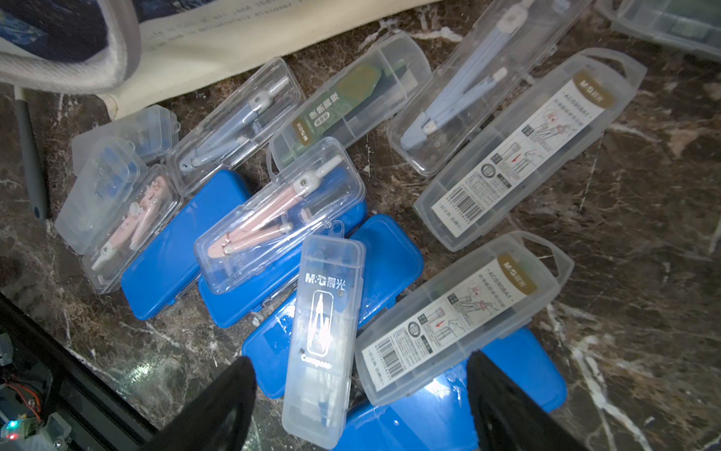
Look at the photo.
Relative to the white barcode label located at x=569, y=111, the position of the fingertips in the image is lower.
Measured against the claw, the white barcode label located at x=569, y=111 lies right.
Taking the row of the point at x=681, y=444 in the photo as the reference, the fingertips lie above it.
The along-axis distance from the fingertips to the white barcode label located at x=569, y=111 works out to 4 inches.
